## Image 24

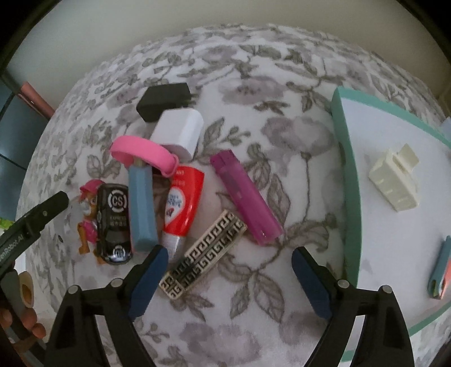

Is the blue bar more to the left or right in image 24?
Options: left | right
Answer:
left
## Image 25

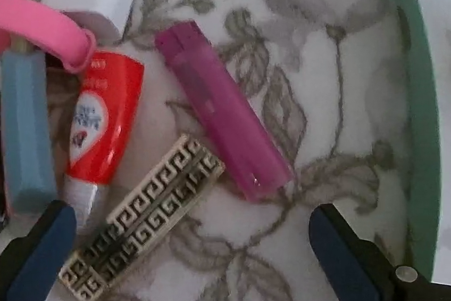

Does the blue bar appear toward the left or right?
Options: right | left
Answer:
left
